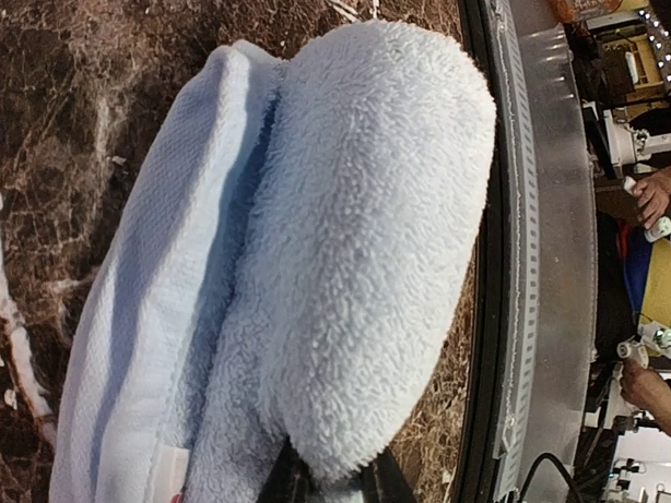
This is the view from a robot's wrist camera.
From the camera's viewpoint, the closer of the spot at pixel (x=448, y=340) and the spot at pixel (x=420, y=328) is the spot at pixel (x=420, y=328).
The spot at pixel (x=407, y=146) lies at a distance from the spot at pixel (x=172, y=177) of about 0.05 meters.
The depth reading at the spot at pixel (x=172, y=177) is 0.08 meters.
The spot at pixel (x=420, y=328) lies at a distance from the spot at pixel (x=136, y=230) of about 0.07 meters.
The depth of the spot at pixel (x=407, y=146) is 0.08 meters.
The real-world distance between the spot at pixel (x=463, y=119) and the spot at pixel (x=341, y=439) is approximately 0.08 meters.
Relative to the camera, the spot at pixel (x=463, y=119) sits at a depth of 0.08 meters.
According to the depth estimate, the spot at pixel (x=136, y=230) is 0.08 meters from the camera.
